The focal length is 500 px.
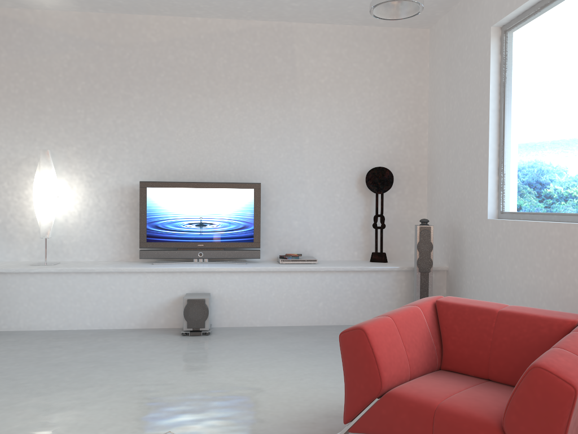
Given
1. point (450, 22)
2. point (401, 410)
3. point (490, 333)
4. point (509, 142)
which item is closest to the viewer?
point (401, 410)

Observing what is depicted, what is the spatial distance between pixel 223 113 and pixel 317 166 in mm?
1284

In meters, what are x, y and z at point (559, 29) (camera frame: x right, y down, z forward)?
(2.11, -1.46, 3.90)

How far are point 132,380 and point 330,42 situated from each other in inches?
173

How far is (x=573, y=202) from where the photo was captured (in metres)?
3.73

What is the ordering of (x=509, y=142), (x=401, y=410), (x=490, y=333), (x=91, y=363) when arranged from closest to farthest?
(x=401, y=410)
(x=490, y=333)
(x=91, y=363)
(x=509, y=142)

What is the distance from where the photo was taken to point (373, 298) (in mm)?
5550

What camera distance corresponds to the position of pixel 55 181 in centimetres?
543

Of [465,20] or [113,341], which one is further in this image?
[465,20]

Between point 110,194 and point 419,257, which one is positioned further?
point 110,194

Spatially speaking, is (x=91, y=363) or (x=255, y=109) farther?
(x=255, y=109)

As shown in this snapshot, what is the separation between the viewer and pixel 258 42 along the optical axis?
5945 mm

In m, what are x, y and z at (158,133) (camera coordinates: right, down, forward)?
(-1.52, -0.98, 5.84)

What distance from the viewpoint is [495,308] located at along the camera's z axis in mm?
2864

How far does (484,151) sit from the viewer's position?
15.7ft

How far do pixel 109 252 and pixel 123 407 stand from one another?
2.90m

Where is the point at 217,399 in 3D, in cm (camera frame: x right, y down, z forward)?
(-48, 123, 337)

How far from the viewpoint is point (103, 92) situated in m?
5.76

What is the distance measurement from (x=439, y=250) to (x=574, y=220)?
222cm

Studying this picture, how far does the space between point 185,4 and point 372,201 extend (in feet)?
10.2

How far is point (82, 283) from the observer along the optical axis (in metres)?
5.20

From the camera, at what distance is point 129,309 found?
526 cm

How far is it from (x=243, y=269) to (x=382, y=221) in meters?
1.76
